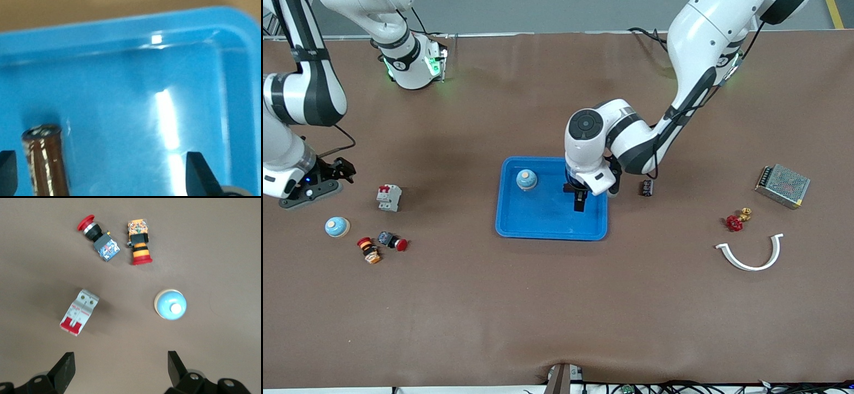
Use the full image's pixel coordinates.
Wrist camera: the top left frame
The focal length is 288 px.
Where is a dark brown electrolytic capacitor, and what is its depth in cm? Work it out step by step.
Pixel: (47, 171)
Edge pixels: (29, 174), (65, 168)
Size in pixels = √((65 - 29)² + (174 - 168)²) = 36 px
Real size ≈ 2.5 cm
Depth = focal length · real size / size in pixels = 288 · 2.5 / 36 = 20.0 cm
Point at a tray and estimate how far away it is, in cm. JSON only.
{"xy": [102, 63], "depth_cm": 22.2}
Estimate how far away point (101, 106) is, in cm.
22.6
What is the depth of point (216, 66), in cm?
22.5
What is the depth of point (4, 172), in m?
0.14
